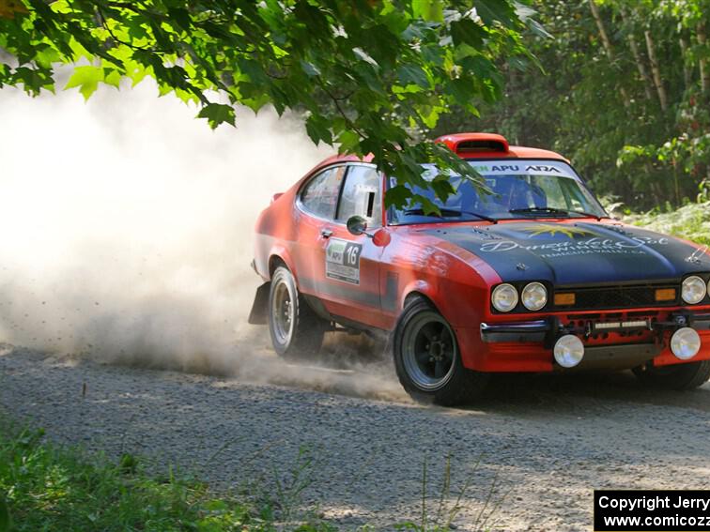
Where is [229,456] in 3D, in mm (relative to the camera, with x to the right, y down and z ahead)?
(-668, 1017, 11785)

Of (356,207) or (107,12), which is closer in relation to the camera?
(107,12)

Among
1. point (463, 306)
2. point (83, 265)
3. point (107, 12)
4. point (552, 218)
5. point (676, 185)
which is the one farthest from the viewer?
point (676, 185)

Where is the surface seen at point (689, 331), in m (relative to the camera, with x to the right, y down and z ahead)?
(2.23, 0.44, 14.71)

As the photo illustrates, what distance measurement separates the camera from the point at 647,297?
14668mm

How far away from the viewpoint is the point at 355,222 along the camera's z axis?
1659 cm

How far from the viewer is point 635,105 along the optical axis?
1569 inches

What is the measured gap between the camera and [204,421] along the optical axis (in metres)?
13.4

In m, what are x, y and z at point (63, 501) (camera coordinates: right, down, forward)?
(-1.29, 1.04, 9.76)

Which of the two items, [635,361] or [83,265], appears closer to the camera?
[635,361]

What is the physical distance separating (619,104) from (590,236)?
2551cm

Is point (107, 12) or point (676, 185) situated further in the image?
point (676, 185)

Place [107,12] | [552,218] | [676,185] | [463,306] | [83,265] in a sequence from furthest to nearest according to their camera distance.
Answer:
1. [676,185]
2. [83,265]
3. [552,218]
4. [463,306]
5. [107,12]

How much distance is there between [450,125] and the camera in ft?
161

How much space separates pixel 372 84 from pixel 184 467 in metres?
3.53

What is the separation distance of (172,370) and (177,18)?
32.4 ft

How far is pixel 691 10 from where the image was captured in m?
30.9

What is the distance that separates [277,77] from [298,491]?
2158 millimetres

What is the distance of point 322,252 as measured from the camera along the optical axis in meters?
18.1

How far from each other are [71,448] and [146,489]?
1.51m

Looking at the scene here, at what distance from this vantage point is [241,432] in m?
12.8

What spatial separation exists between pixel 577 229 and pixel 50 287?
30.4 ft

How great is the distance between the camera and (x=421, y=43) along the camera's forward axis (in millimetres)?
9303
